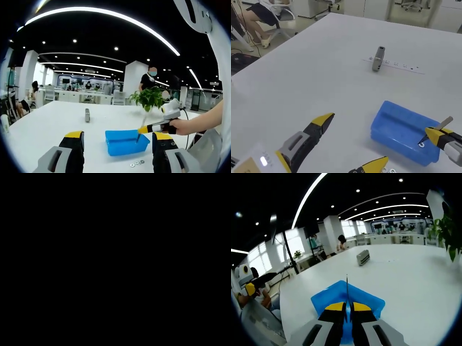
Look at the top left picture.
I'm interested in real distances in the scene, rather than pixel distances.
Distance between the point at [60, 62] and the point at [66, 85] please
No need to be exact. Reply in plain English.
Going straight from the point at [60, 62] to the point at [66, 85] covers 1.7 meters.

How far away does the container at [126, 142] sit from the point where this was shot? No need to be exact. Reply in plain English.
From the viewpoint of this photo, the container at [126, 142] is 0.3 meters away.

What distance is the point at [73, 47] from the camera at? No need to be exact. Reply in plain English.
The z-distance from the camera to the point at [73, 47] is 2.8 meters.

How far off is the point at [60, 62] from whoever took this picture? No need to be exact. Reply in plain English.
Judging by eye, the point at [60, 62] is 4.1 meters from the camera.

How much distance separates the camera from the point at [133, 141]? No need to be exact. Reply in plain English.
The depth of the point at [133, 141] is 0.3 meters.

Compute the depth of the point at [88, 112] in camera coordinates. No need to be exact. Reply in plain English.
The point at [88, 112] lies at roughly 0.5 meters from the camera.

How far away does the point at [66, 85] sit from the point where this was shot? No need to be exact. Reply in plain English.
Measured from the camera, the point at [66, 85] is 4.8 meters away.

